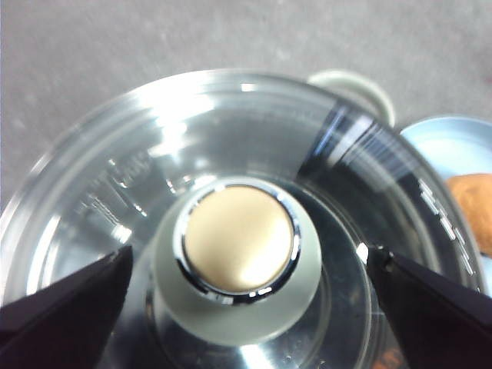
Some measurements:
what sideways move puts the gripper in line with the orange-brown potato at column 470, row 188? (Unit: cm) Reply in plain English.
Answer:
The off-center distance of the orange-brown potato at column 470, row 188 from the gripper centerline is 18.3cm to the right.
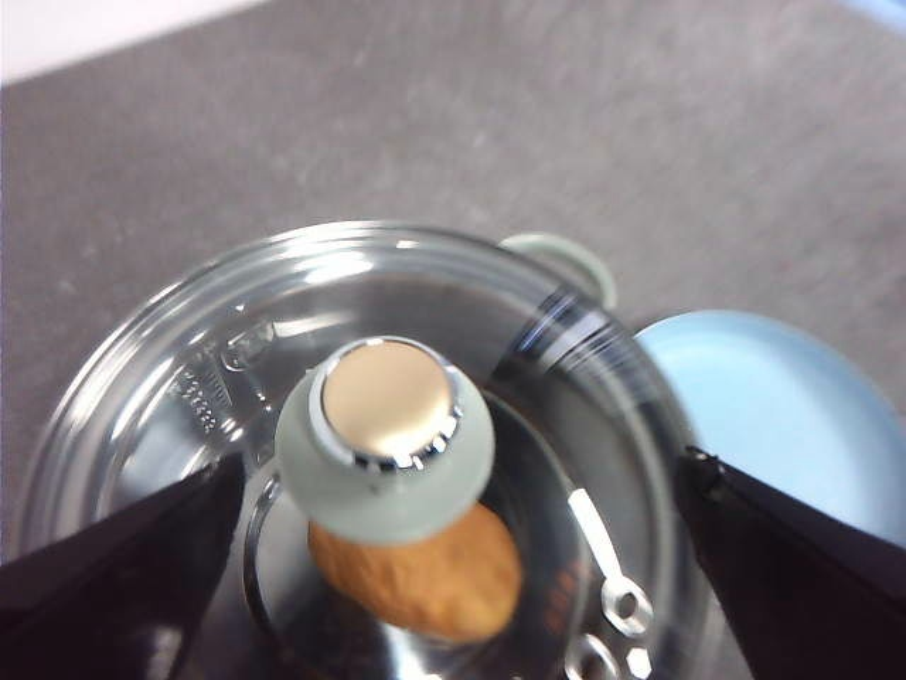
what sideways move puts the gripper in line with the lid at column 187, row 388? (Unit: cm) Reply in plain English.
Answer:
The off-center distance of the lid at column 187, row 388 from the gripper centerline is 11.6cm to the left.
